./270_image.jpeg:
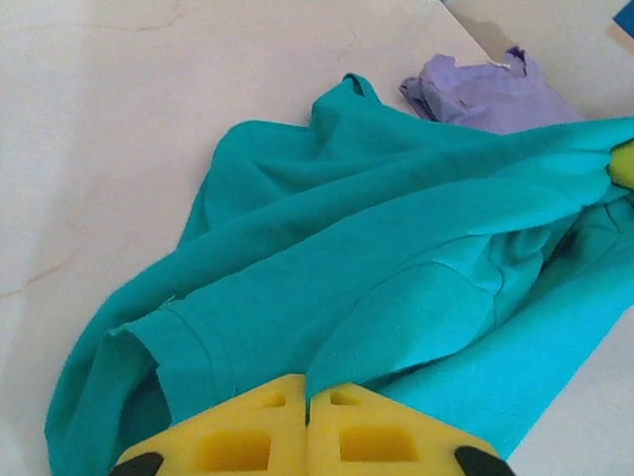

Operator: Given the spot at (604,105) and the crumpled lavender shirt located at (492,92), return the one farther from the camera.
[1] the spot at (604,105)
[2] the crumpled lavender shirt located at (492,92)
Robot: 1
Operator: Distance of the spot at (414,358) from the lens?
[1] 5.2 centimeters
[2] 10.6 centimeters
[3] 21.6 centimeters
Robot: 2
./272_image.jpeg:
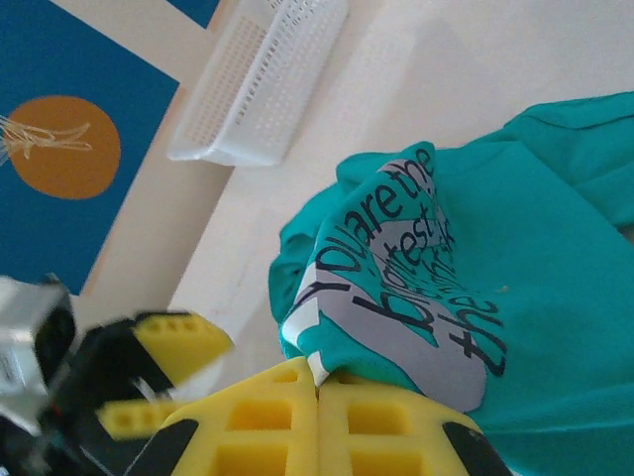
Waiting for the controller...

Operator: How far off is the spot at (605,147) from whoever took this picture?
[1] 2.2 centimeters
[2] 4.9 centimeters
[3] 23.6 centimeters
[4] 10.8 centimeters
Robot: 3
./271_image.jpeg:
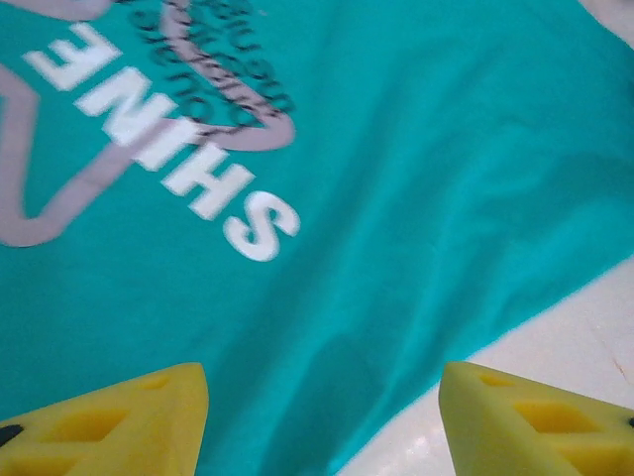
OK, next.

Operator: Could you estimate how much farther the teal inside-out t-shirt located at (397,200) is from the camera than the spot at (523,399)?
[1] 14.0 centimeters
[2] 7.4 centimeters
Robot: 1
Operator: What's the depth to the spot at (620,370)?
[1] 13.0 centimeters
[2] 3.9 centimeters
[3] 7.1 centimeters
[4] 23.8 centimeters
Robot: 4
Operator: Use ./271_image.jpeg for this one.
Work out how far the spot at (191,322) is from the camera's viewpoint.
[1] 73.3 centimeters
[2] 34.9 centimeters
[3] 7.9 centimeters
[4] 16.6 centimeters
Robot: 4
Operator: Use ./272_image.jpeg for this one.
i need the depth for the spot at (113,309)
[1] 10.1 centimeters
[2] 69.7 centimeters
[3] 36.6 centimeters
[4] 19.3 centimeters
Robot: 2
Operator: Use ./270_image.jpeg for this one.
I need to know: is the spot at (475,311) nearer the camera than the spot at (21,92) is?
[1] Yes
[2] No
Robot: 1
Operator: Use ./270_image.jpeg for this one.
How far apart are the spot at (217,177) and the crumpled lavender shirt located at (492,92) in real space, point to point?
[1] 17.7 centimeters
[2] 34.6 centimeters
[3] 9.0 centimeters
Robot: 2
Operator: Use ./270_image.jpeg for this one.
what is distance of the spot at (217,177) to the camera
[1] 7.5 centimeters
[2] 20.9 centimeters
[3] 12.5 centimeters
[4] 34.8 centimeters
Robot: 4
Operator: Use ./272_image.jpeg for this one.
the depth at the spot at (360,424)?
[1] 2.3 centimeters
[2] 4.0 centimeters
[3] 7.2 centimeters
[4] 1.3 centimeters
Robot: 3
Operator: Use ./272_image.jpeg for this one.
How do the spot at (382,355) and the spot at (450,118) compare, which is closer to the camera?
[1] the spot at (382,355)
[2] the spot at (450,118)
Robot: 1
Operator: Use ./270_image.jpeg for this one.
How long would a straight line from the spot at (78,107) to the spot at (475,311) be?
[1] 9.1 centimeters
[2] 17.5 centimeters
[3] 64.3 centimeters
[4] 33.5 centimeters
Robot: 4
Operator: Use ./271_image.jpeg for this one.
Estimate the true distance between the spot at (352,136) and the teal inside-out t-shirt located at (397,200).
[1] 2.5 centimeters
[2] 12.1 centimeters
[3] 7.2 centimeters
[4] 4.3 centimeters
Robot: 4
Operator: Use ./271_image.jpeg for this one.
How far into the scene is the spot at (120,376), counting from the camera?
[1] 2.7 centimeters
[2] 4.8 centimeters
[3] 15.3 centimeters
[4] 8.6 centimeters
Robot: 3
